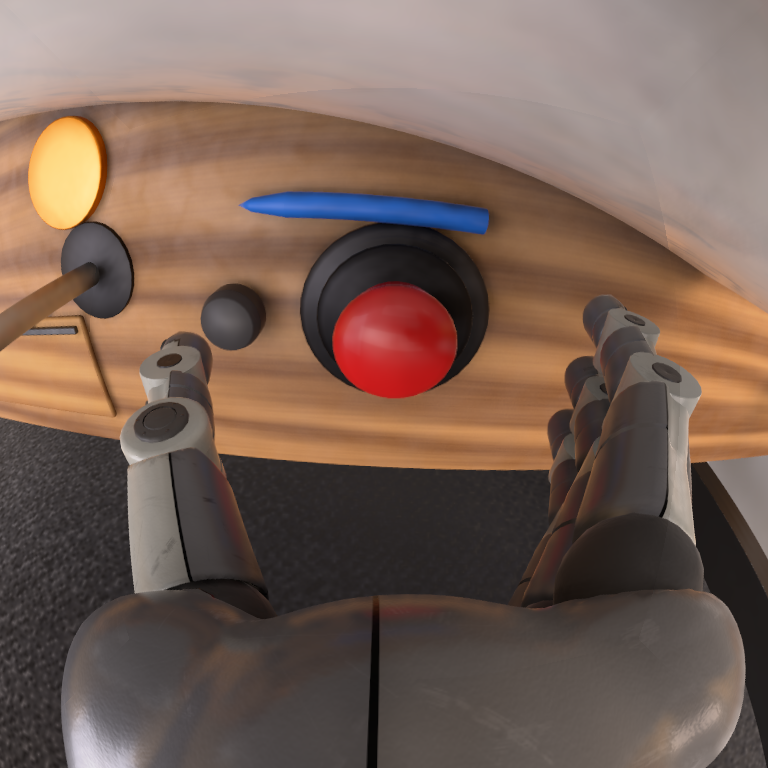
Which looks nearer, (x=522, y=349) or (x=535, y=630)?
(x=535, y=630)

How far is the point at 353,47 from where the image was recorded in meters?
0.05

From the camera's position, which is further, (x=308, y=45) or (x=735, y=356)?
(x=735, y=356)

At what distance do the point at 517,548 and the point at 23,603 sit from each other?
3.696ft

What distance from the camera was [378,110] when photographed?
131 mm

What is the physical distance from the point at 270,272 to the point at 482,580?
0.69 m

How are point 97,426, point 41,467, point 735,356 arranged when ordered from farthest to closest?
1. point 41,467
2. point 97,426
3. point 735,356

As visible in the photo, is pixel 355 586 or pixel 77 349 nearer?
pixel 77 349

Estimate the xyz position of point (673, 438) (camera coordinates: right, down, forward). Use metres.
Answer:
(0.061, 0.011, 0.062)

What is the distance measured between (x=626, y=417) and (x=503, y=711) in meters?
0.07

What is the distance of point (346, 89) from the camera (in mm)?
97

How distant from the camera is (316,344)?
0.915ft

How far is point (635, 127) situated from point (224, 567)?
11.0cm

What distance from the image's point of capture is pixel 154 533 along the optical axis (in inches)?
2.60

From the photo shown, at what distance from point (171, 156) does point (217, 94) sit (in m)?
0.09

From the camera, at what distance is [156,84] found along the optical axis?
0.346 ft

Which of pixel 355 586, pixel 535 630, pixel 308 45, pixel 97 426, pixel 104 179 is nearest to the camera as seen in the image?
pixel 535 630

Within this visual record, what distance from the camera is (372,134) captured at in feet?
0.67

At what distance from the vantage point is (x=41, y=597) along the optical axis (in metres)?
0.48

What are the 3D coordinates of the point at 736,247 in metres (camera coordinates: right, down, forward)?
(0.110, -0.043, 0.076)

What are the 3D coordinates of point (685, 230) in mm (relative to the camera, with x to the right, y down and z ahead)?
(120, -61, 107)

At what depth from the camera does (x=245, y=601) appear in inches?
2.38

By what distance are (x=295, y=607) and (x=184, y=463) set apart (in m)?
0.66
